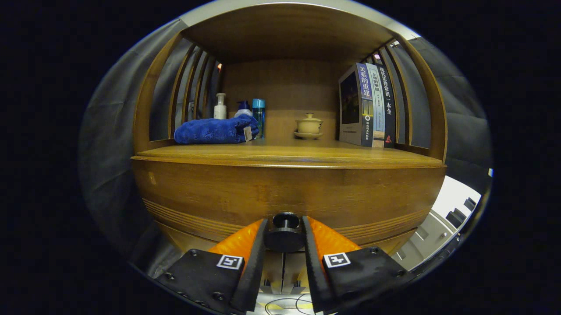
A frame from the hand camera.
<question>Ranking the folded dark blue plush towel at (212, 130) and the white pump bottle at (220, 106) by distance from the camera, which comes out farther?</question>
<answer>the white pump bottle</answer>
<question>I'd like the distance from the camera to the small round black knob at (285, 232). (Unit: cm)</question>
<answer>11.8 cm</answer>
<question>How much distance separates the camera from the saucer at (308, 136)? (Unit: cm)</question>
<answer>40.2 cm</answer>
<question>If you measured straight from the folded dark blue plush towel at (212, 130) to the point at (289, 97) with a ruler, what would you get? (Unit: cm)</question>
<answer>32.2 cm</answer>
